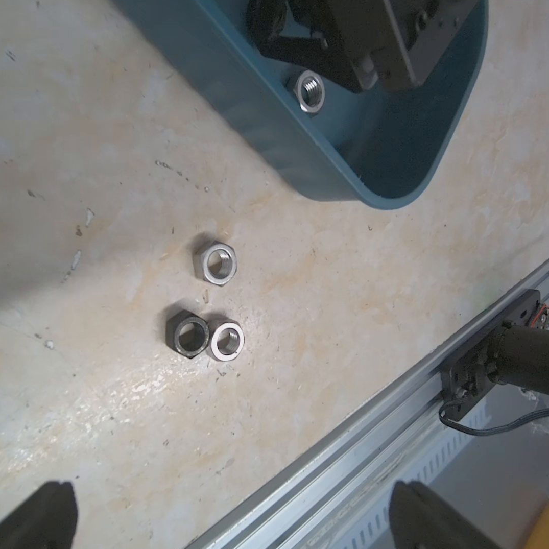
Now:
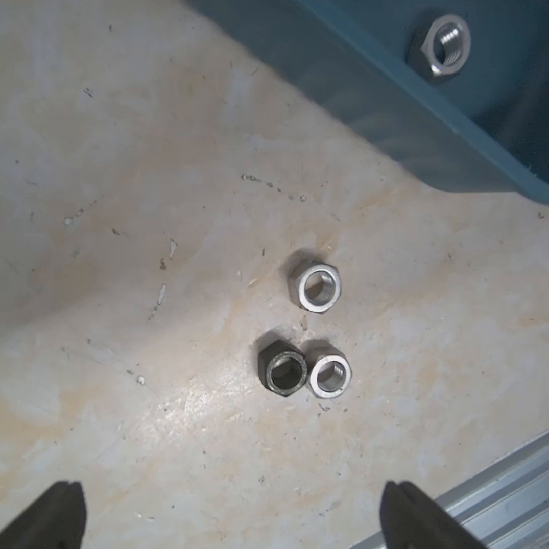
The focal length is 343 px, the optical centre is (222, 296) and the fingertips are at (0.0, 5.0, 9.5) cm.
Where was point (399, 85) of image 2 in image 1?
[283, 104]
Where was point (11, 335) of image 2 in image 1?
out of view
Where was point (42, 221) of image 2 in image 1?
out of view
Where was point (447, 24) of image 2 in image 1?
[309, 77]
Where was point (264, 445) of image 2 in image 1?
[169, 409]
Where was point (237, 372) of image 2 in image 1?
[146, 339]
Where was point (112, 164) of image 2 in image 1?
[31, 128]
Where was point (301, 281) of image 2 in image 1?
[205, 256]
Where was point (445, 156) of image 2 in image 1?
[310, 166]
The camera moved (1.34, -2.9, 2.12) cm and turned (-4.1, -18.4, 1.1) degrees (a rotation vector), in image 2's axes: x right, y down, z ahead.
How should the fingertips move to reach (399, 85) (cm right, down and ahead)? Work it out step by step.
In image 1: (283, 104)
Lens distortion: small, but non-square pixels can throw off triangulation
Estimated depth ≈ 10.4 cm
Right of the camera ≈ 5.3 cm
Down from the camera ≈ -6.0 cm
From the fingertips = (right, down, depth) − fingertips = (5.3, -6.0, 10.4) − (0.0, 5.0, 9.5) = (5.3, -11.0, 0.9) cm
Is that point where the fingertips would close? no
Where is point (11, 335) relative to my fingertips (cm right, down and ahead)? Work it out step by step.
In image 1: out of view, so can't triangulate
Estimated depth ≈ 16.0 cm
Right of the camera = (x − centre x) × depth ÷ focal length = (11 − 222) × 16.0 ÷ 343 = -9.8 cm
Down from the camera = (y − centre y) × depth ÷ focal length = (335 − 296) × 16.0 ÷ 343 = 1.8 cm
From the fingertips = (right, down, depth) − fingertips = (-9.8, 1.8, 16.0) − (0.0, 5.0, 9.5) = (-9.8, -3.2, 6.5) cm
Is that point where the fingertips would close? no
